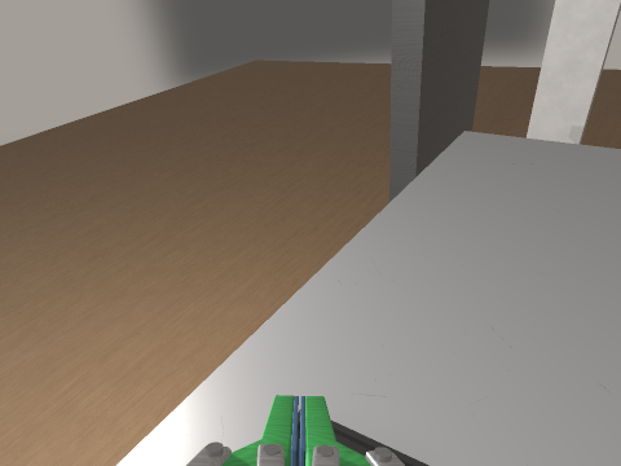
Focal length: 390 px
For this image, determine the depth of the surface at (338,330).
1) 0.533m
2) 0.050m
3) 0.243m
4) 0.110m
1)

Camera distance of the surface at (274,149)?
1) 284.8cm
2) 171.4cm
1)

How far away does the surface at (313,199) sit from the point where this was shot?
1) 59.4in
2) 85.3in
2)

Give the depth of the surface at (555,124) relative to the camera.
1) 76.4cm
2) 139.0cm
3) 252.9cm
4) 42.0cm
2)

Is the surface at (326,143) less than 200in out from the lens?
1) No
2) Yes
2)

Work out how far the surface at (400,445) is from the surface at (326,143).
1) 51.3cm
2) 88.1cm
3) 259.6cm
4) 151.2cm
3)

